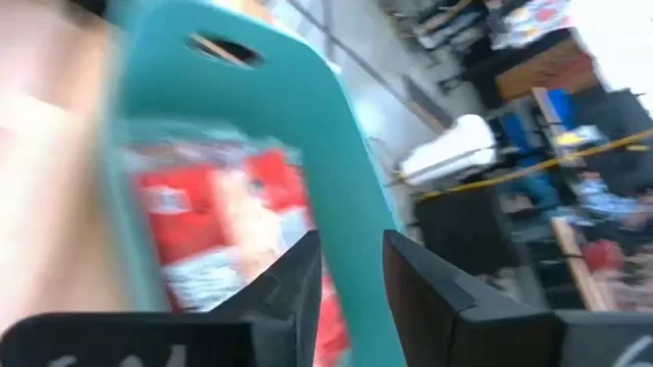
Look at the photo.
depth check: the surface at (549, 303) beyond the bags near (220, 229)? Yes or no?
Yes
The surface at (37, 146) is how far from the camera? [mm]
219 millimetres
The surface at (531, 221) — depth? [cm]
237.8 centimetres
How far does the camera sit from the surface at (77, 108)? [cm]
24.6 centimetres
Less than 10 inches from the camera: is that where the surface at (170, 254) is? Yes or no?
Yes
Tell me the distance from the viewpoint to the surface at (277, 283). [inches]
2.7 inches
